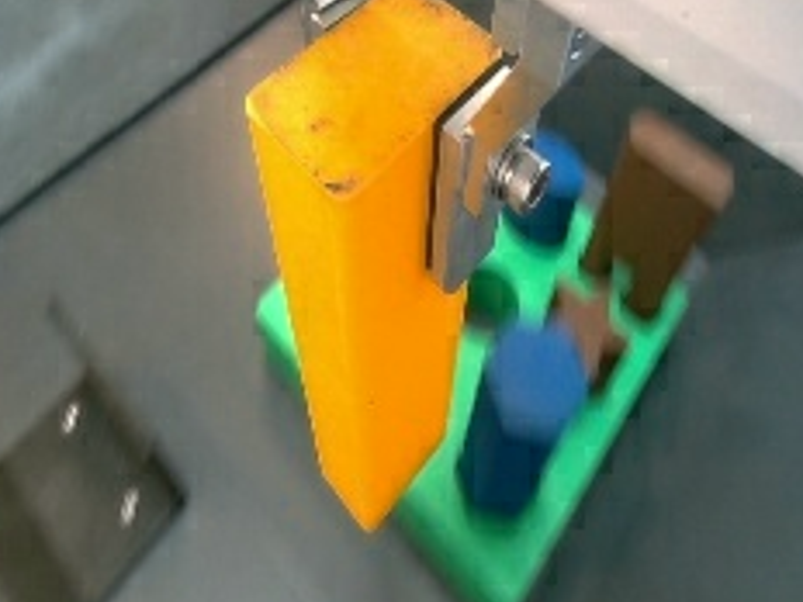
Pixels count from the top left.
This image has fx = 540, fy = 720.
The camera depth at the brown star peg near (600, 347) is 0.322 m.
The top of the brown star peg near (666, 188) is 0.151 m above the work surface.
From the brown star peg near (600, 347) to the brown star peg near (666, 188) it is 0.083 m.
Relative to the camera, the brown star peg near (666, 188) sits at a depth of 0.325 m.
